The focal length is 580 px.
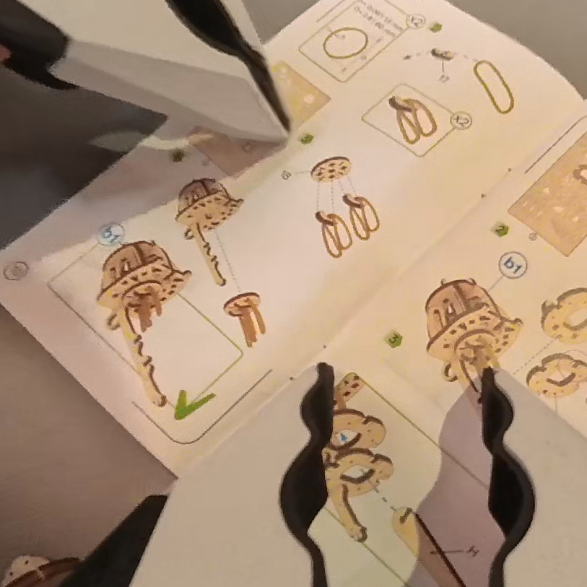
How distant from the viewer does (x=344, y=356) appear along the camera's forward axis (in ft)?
0.519

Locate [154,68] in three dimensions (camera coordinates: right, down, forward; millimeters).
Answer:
(-28, -48, 159)

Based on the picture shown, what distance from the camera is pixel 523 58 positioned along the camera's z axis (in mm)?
197

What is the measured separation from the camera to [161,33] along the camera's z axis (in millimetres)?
159

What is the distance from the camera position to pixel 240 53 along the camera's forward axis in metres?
0.174

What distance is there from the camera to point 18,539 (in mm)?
150

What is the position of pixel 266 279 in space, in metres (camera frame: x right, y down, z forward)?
(-0.005, -0.002, 0.174)

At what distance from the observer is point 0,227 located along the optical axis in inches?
7.78

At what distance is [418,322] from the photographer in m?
0.159

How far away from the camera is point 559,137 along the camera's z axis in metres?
0.180

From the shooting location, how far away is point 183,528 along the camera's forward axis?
0.283 feet
